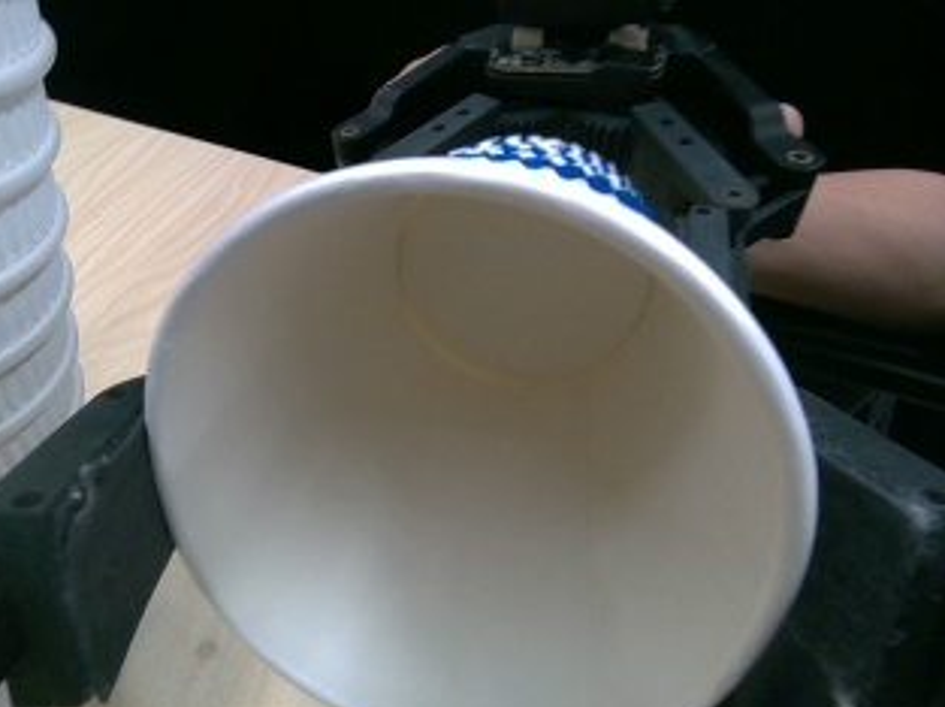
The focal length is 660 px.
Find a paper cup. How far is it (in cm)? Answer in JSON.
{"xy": [481, 445], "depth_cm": 11.0}
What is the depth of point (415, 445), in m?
0.107
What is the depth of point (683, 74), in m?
0.180
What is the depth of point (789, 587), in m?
0.063
